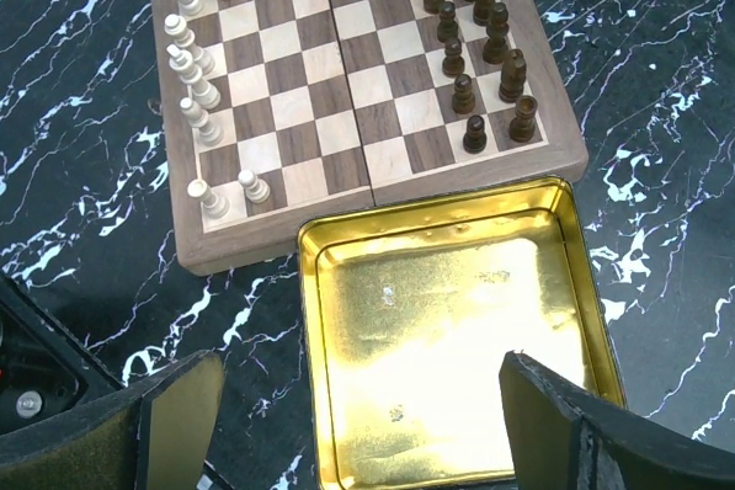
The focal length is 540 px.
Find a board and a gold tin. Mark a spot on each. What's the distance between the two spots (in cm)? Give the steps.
Board: at (342, 126), depth ~ 37.7 cm
Gold tin: at (447, 280), depth ~ 36.0 cm
Difference in the image plane ~ 13.1 cm
Depth difference = 37.7 - 36.0 = 1.7 cm
Total distance = sqrt(difference in the image plane**2 + depth difference**2) = sqrt(13.1**2 + 1.7**2) = 13.2 cm
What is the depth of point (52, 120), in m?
0.451
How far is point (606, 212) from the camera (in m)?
0.360
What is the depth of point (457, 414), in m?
0.338
